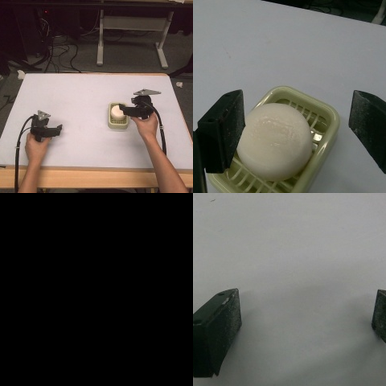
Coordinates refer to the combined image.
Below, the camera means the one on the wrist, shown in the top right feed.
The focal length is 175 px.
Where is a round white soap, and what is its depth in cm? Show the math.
Pixel: (275, 141)
Edges: (265, 180), (287, 106)
Size in the image = sqrt((287 - 265)^2 + (180 - 106)^2) = 77 px
Actual size: about 6.5 cm
Depth = focal length * actual size / size in the image = 175 * 6.5 / 77 = 14.8 cm
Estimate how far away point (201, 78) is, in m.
0.269
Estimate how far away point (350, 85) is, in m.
0.232
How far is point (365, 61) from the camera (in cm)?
25.5
